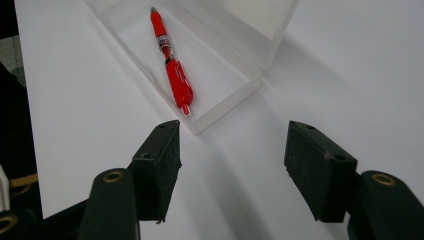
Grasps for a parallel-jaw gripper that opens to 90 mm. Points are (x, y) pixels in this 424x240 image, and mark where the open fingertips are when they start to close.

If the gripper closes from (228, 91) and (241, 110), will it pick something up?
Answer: Yes

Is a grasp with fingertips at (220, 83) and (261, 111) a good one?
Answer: Yes

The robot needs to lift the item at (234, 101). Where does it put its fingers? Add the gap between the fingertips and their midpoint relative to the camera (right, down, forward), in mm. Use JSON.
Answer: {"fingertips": [[222, 93], [243, 113]], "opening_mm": 26, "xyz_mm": [17, -14, 174]}

